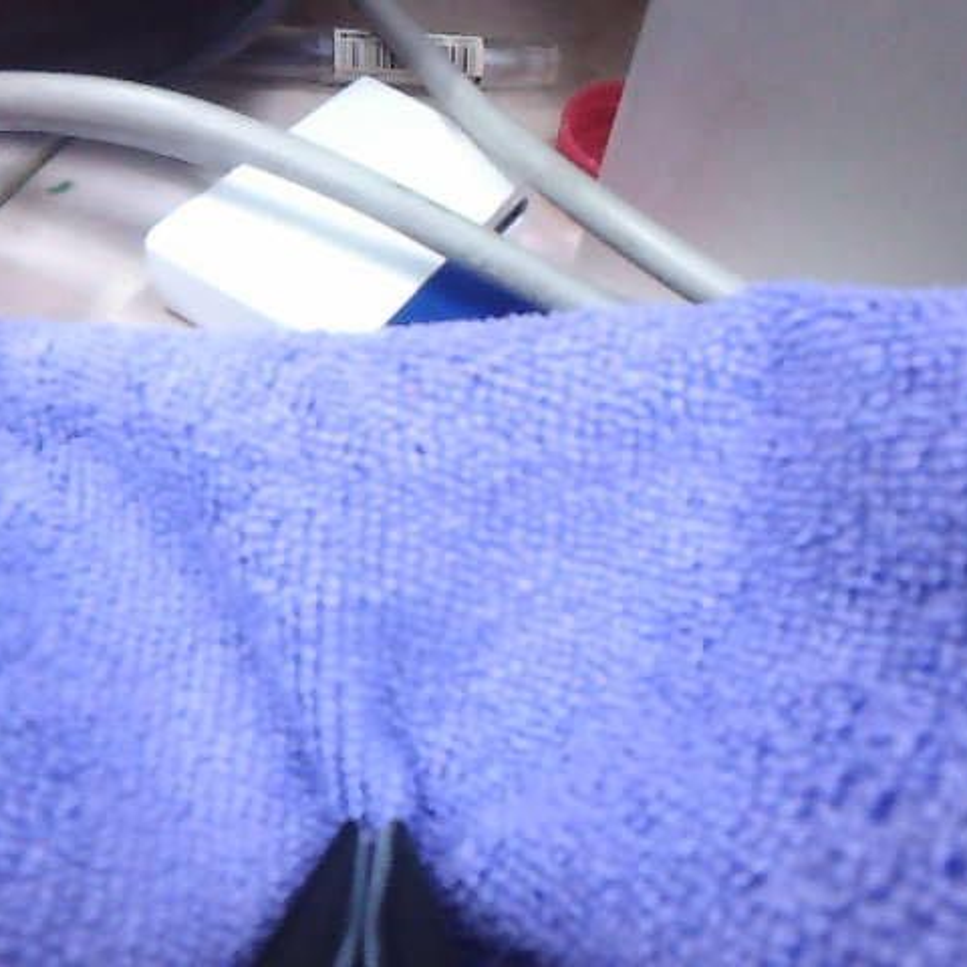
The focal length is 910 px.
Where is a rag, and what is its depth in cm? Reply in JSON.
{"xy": [486, 607], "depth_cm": 10.1}
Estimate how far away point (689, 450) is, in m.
0.10
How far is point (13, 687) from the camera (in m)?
0.10
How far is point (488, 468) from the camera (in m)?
0.10
